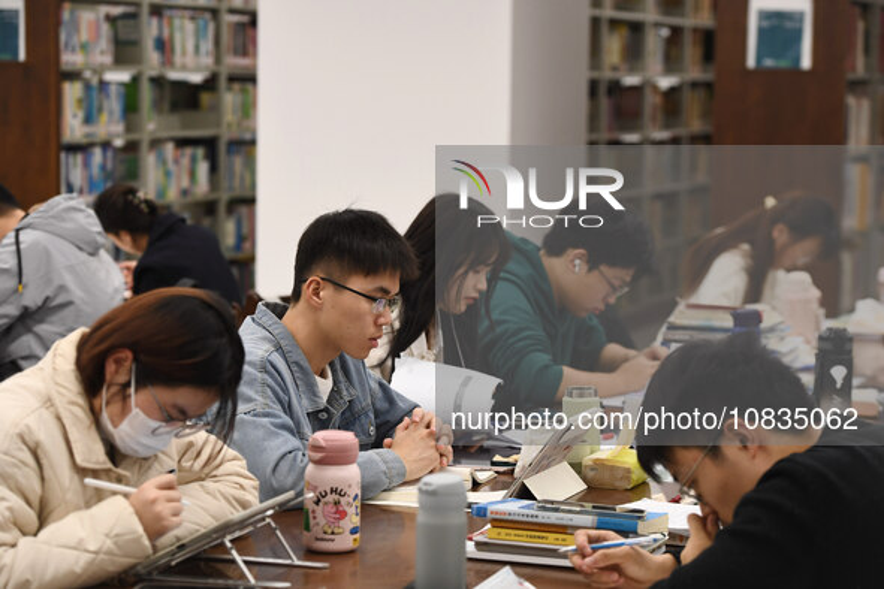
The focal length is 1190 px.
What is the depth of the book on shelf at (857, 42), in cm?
628.5
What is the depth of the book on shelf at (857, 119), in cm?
620.7
